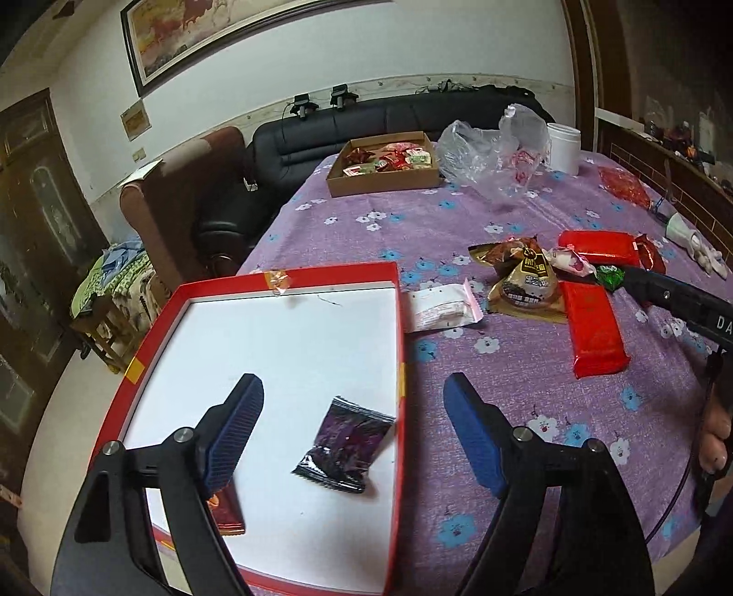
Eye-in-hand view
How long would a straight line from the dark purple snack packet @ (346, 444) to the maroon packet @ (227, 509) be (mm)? 93
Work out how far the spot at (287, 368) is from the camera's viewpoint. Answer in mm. 223
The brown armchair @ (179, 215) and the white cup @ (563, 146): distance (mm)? 1444
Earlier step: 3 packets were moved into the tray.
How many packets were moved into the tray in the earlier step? 3 packets
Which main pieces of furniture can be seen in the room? A covered table, a black sofa, a brown armchair and a small stool
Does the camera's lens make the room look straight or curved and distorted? The wide-angle lens makes the room look curved and distorted.
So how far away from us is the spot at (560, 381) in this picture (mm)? 170
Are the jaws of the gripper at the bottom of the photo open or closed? The gripper's jaws are open.
